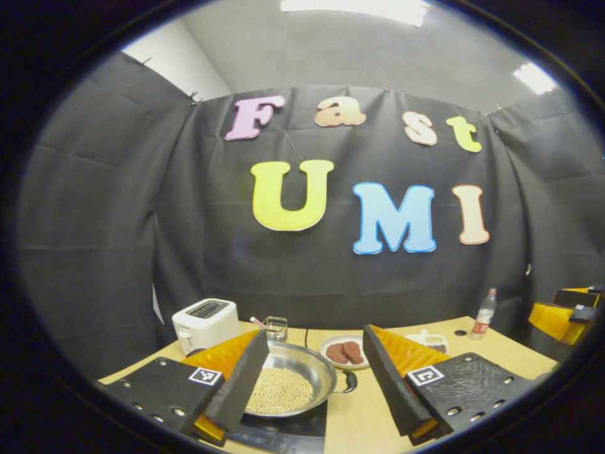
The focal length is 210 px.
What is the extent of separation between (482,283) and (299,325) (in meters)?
0.995

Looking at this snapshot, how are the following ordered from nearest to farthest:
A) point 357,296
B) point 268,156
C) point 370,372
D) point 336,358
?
1. point 370,372
2. point 336,358
3. point 357,296
4. point 268,156

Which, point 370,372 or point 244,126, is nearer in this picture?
point 370,372

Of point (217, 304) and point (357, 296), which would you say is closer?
point (217, 304)

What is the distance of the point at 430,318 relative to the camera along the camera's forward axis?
2.436ft

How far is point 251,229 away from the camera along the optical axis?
84.8cm

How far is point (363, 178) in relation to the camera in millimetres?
835

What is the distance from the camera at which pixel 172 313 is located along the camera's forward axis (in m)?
0.818

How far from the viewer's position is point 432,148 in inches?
31.90

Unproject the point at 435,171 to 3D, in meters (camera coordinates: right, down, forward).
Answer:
(0.646, -0.313, 0.796)

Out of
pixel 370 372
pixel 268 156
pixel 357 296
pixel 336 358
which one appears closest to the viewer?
pixel 370 372

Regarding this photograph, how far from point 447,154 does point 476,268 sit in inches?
27.41

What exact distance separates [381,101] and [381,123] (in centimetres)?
23.1

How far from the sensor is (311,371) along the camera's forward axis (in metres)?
0.387

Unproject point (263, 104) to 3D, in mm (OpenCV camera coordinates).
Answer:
(-242, -816, 973)

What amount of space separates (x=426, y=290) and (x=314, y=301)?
0.524 metres

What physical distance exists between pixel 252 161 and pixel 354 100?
2.317 ft

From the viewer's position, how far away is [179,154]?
918mm

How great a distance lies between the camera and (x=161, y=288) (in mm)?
826

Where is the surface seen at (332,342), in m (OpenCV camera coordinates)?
(0.102, 0.478, 0.616)

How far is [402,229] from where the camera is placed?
0.793m

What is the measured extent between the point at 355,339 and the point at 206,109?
1633mm
